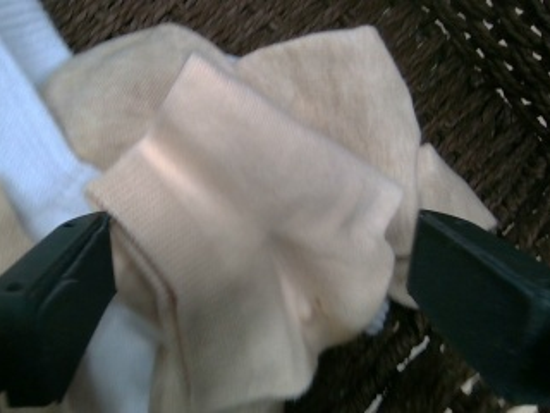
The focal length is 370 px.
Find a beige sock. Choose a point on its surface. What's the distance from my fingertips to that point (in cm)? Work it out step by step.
Where the fingertips would meet: pixel (257, 231), depth ≈ 11.4 cm
Beige sock: pixel (105, 92), depth ≈ 11.2 cm
Ahead = object depth - fingertip depth = 11.2 - 11.4 = -0.2 cm
Right of the fingertips ≈ -4.5 cm
Down from the fingertips ≈ -4.2 cm
Distance = √(ahead² + right² + down²) = √((-0.2)² + (-4.5)² + (-4.2)²) = 6.2 cm
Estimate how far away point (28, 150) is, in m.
0.11
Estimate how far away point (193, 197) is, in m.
0.09
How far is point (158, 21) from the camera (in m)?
0.15
